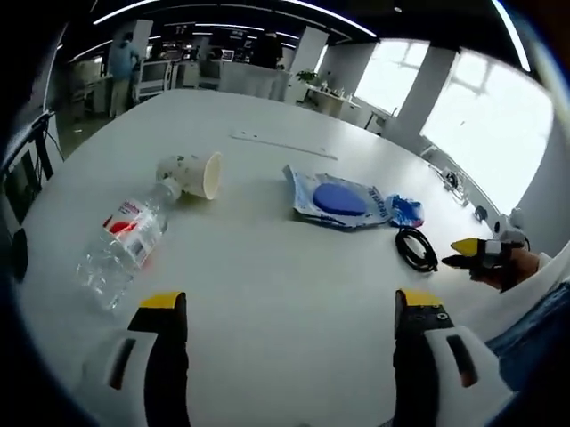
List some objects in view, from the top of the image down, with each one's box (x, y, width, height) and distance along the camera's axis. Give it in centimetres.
1. green potted plant: [297, 69, 21, 15], 297.8 cm
2. paper cup: [157, 152, 64, 48], 20.5 cm
3. crumpled blue plastic wrapper: [283, 165, 107, 65], 33.4 cm
4. crumpled blue plastic wrapper: [386, 194, 38, 34], 39.1 cm
5. coiled black cable: [395, 226, 43, 46], 28.2 cm

